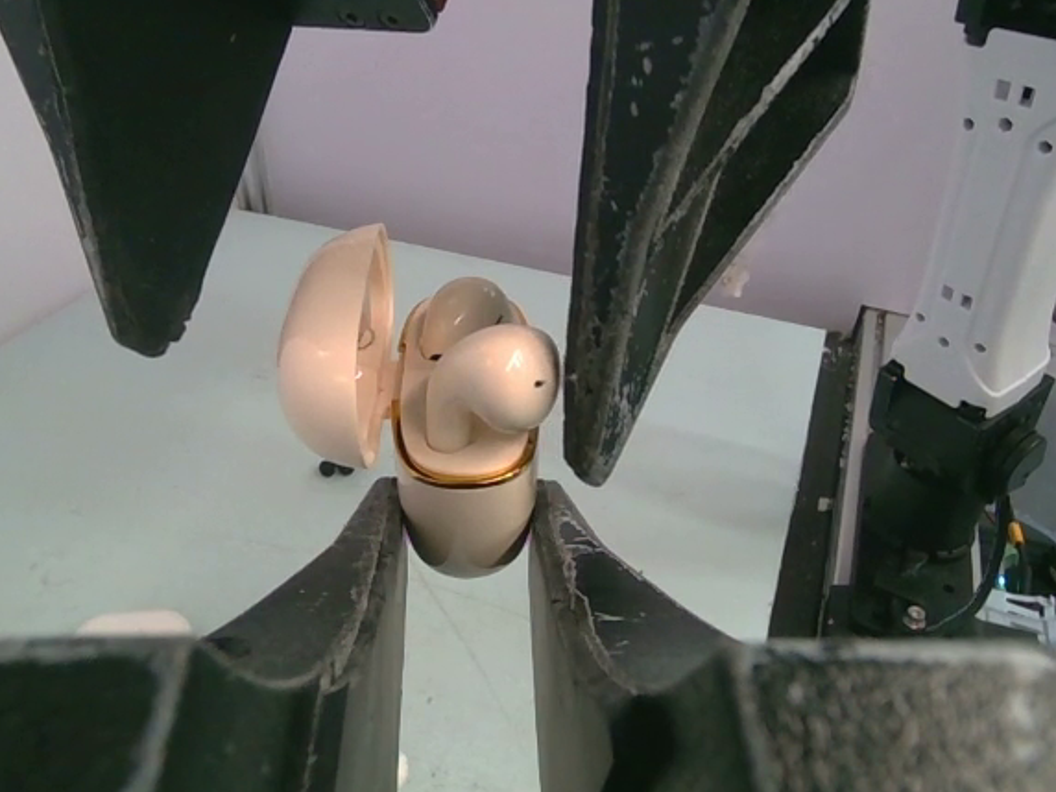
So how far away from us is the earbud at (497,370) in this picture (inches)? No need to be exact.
4 inches.
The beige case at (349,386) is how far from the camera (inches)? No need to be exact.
4 inches.
